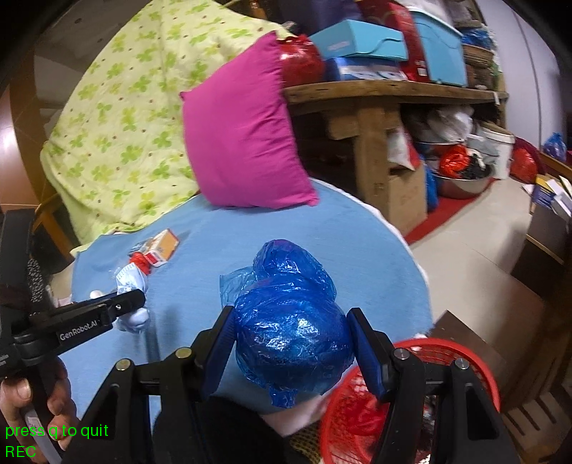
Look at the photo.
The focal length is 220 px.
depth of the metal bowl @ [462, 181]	857 mm.
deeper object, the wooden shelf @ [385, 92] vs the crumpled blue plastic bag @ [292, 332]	The wooden shelf.
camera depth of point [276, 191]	431 mm.
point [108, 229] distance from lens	869 mm.
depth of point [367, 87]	398 mm.
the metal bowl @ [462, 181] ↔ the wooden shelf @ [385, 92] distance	798 mm.
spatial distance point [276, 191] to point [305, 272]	342 mm.
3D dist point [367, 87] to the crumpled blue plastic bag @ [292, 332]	562 mm.
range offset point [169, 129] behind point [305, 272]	733 mm.
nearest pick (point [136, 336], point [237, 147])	Point [136, 336].
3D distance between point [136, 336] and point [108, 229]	939 mm.
